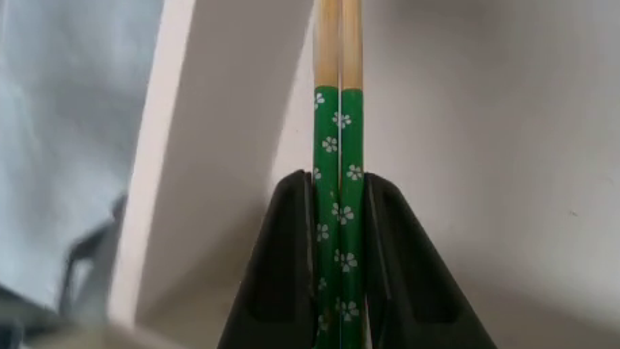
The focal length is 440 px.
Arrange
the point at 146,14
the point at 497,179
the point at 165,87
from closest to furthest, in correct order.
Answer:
the point at 165,87, the point at 497,179, the point at 146,14

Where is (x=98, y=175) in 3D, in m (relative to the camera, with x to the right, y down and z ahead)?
(-0.433, 0.002, 0.896)

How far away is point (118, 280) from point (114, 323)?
2.7cm

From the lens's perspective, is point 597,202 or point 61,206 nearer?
point 597,202

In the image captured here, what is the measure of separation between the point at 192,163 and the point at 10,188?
3.270 ft

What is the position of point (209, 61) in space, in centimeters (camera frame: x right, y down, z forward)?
(-4.8, -5.4, 21.2)

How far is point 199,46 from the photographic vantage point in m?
0.20

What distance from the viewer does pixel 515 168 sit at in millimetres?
275

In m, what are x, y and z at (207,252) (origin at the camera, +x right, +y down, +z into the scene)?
(-0.068, 0.052, 0.289)

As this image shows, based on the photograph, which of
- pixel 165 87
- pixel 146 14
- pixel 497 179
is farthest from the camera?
pixel 146 14

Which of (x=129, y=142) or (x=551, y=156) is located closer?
(x=551, y=156)

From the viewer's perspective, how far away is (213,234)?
29.0 cm

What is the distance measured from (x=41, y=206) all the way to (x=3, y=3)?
17.30 inches

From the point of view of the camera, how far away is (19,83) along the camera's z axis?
3.133 feet

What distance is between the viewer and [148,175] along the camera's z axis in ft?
0.69

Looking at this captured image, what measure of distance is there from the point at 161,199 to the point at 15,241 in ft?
3.34

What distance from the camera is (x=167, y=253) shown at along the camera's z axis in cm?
24.2

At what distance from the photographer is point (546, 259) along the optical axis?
10.68 inches

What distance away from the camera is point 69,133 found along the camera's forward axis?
915mm

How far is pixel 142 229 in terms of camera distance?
0.715ft

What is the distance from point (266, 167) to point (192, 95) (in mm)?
130

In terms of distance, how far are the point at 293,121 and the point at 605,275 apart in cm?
22.4
